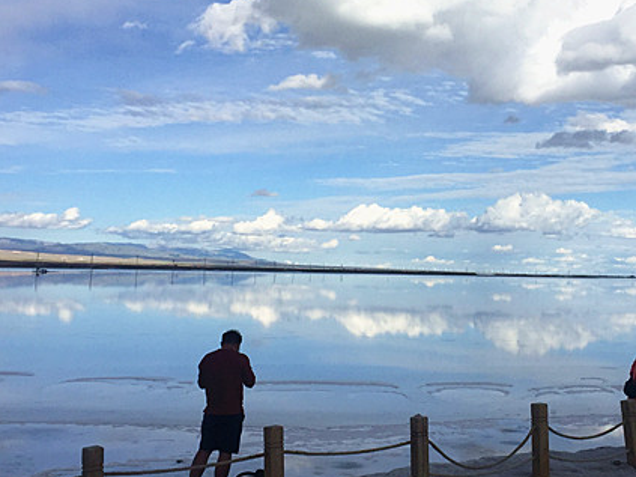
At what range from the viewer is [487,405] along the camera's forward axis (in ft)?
70.2

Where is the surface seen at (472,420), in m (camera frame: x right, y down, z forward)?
(3.61, 4.22, 19.25)

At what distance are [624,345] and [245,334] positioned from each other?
18235 mm

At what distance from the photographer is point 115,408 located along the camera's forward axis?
21.3m

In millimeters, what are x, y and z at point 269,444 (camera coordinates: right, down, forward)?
(-547, 2469, 10314)

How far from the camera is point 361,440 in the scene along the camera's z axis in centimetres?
1708

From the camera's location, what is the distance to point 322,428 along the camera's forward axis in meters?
18.6

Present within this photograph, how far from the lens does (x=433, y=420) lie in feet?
63.3

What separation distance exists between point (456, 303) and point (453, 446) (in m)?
59.5

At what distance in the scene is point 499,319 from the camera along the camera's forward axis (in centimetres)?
5205

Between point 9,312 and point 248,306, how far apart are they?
58.8 ft

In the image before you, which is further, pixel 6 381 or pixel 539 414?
pixel 6 381

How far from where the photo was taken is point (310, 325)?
1849 inches

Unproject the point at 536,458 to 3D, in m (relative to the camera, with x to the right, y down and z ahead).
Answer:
(3.24, 3.25, 12.21)

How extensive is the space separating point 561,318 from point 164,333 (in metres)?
26.9

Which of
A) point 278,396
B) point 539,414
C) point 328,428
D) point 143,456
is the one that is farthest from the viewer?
point 278,396

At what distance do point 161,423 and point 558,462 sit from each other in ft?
30.6

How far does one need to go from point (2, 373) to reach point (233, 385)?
18437 millimetres

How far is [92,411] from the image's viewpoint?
20.8 m

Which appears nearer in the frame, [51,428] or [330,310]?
[51,428]

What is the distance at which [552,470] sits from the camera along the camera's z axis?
1284cm

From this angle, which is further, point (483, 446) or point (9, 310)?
point (9, 310)

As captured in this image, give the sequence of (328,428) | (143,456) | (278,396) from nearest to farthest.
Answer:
(143,456) → (328,428) → (278,396)
